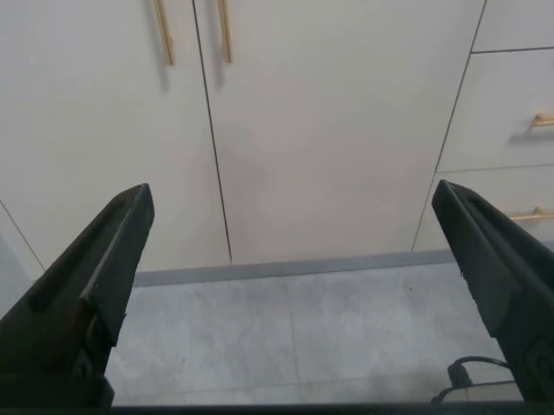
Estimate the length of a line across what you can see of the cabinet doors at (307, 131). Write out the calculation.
True size ≈ 40.5 cm
Opposite edges: (215, 131), (444, 131)
Apparent size = 444 - 215 = 229 px
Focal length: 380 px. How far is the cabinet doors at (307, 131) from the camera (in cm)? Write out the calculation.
Depth = focal length · true size / apparent size = 380 · 40.5 / 229 = 67.2 cm
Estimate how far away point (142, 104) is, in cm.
58.3
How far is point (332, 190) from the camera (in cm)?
73.3
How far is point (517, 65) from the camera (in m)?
0.595
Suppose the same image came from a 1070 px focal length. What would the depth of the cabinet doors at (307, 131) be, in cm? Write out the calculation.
Depth = focal length · true size / apparent size = 1070 · 40.5 / 229 = 189.2 cm
